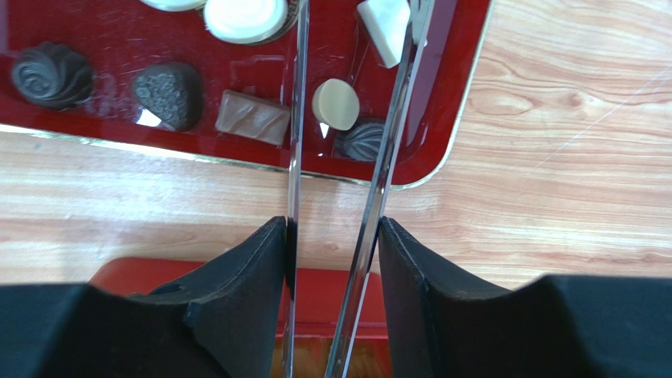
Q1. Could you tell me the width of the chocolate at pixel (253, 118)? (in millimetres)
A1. About 20 millimetres.

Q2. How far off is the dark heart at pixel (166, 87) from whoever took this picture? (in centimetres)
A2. About 15.4 centimetres.

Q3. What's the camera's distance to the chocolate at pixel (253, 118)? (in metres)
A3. About 0.165 metres.

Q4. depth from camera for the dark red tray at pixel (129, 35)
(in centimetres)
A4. About 15.9 centimetres.

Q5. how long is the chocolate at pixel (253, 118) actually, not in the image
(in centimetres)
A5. About 3.3 centimetres.

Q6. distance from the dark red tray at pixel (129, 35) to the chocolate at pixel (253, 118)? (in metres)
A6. About 0.070 metres.

